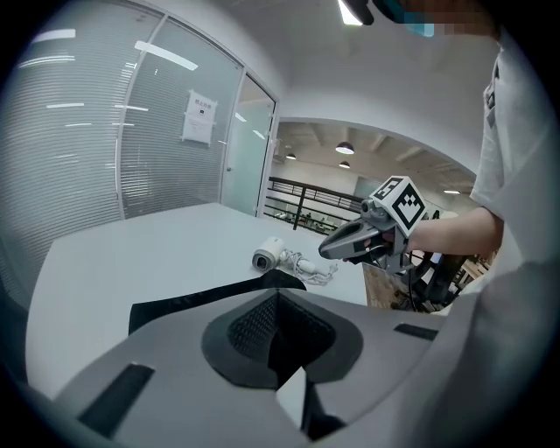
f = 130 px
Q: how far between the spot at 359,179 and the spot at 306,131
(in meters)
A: About 2.770 meters apart.
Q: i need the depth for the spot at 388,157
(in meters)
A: 3.774 meters from the camera.
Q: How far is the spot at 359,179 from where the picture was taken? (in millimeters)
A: Its depth is about 4682 millimeters.
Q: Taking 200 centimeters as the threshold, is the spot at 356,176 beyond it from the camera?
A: yes
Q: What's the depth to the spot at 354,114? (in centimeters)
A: It's roughly 142.2 centimeters from the lens.
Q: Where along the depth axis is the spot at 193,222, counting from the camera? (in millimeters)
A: About 537 millimeters.
